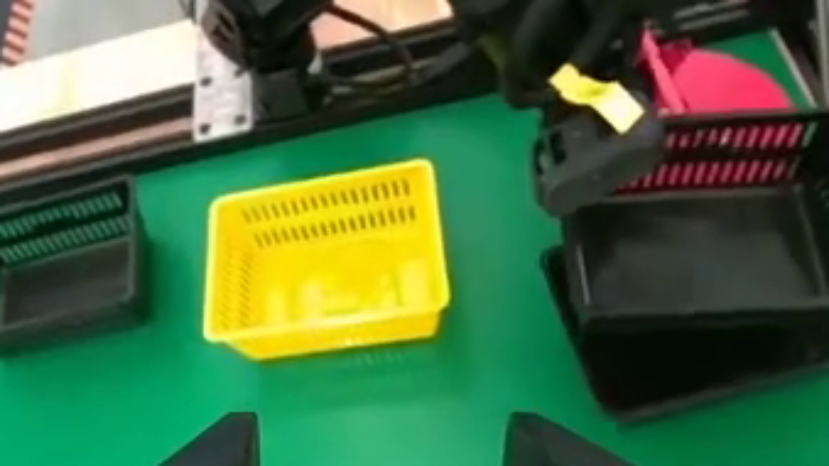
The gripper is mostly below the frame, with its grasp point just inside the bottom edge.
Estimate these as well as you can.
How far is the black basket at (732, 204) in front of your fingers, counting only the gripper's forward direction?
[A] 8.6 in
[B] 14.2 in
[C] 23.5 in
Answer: B
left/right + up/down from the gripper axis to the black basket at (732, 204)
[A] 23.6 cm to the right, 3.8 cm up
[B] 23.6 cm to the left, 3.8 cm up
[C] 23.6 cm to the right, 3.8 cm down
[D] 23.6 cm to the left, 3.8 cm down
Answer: C
